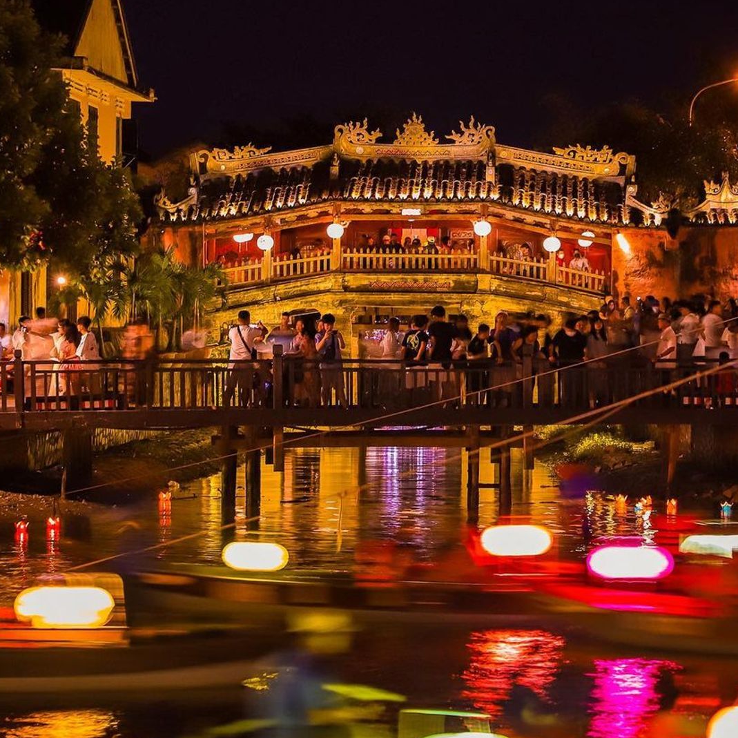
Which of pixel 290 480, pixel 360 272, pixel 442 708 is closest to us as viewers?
pixel 442 708

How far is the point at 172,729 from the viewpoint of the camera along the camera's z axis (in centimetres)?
1311

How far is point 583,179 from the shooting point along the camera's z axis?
4719 cm

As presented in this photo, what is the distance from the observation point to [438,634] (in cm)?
1689

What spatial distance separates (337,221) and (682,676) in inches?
1253

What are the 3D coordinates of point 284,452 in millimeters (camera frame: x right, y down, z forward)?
(-1702, 1674, 32581)

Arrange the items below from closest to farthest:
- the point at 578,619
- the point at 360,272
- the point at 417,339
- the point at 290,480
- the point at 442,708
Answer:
the point at 442,708
the point at 578,619
the point at 417,339
the point at 290,480
the point at 360,272

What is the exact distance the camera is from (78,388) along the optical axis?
86.0 ft

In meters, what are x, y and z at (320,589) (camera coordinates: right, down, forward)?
(-0.58, 2.63, 19.41)

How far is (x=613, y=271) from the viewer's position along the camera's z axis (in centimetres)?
4637

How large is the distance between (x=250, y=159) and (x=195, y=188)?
1.85 m

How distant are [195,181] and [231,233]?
2.24 meters

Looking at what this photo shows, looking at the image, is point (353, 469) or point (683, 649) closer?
point (683, 649)

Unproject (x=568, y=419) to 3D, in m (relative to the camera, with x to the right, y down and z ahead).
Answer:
(3.20, 0.81, 25.89)

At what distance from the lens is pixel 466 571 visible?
21.1 metres

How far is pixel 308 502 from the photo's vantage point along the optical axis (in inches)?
1167

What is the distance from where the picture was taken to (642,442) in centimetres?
3395

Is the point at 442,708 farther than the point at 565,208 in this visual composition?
No

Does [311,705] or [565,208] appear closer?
[311,705]

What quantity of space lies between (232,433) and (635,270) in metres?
21.3

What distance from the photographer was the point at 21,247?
27.0 meters

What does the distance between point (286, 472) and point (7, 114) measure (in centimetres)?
1160

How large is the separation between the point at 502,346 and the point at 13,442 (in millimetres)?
8843
